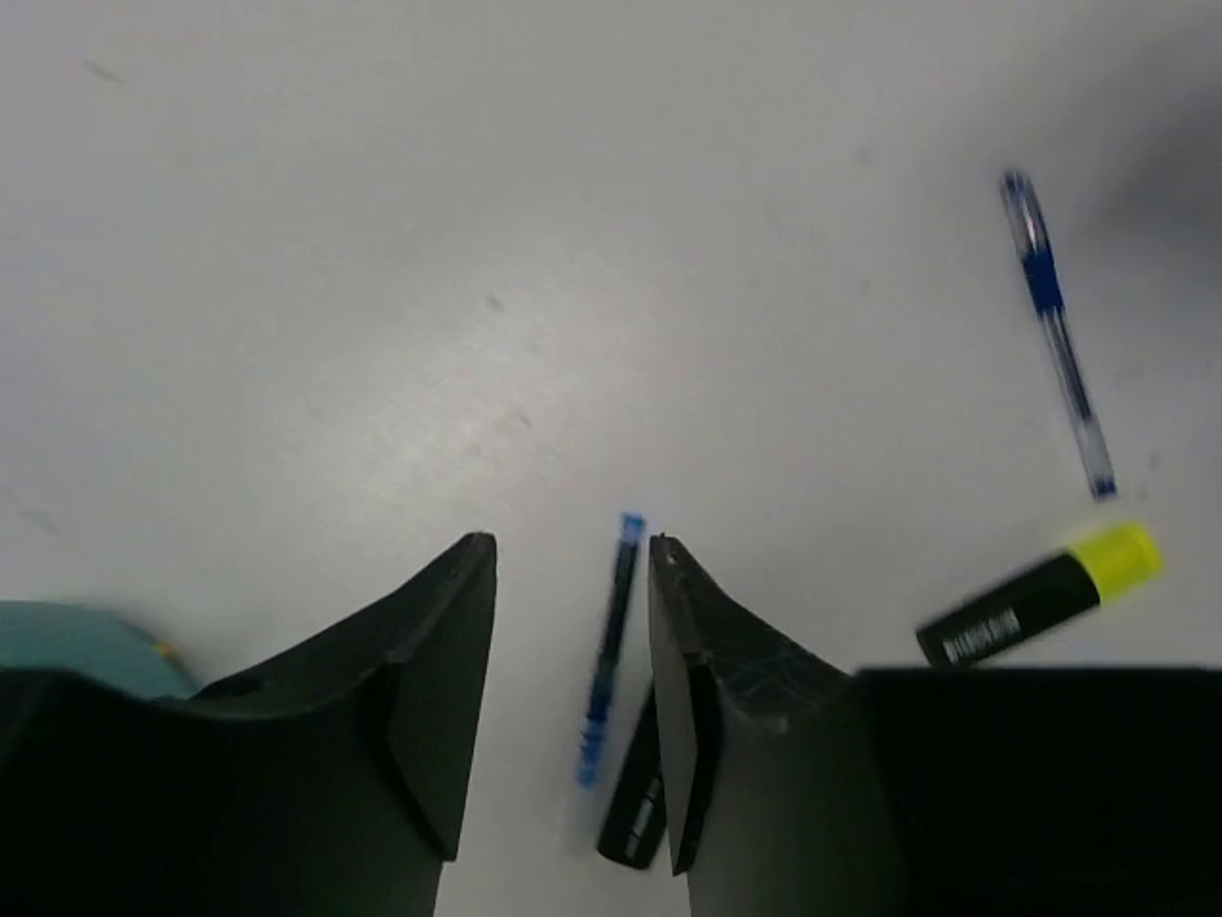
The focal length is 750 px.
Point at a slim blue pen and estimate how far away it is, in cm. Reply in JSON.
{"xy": [611, 646], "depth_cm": 31.3}
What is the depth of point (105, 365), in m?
0.315
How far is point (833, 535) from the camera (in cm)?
32.3
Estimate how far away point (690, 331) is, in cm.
32.7
